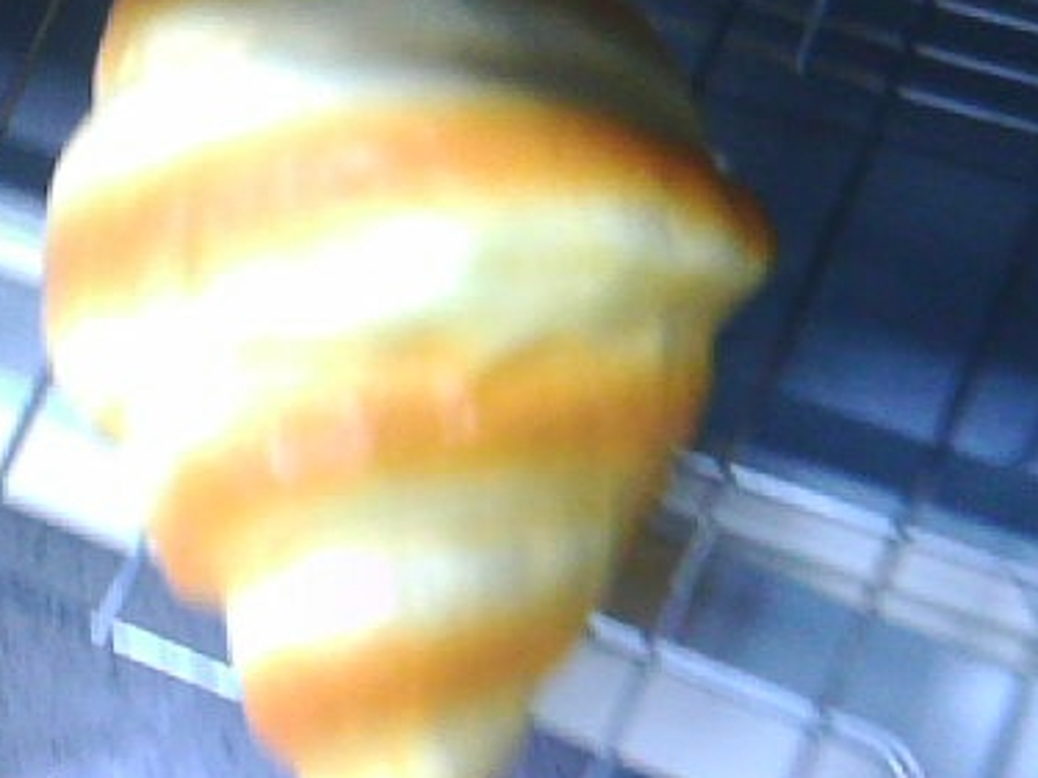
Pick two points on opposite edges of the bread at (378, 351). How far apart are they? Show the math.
Actual size ≈ 7.0 cm
Opposite edges: (145, 483), (712, 164)
Apparent size = √((712 - 145)² + (483 - 164)²) = 651 px
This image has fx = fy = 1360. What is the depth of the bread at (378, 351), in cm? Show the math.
Distance = focal length · actual size / apparent size = 1360 · 7.0 / 651 = 14.6 cm
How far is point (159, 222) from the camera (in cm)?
14.0
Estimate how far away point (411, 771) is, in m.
0.15
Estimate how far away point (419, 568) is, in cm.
14.2
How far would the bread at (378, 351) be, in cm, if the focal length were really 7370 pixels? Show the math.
Distance = focal length · actual size / apparent size = 7370 · 7.0 / 651 = 79.2 cm
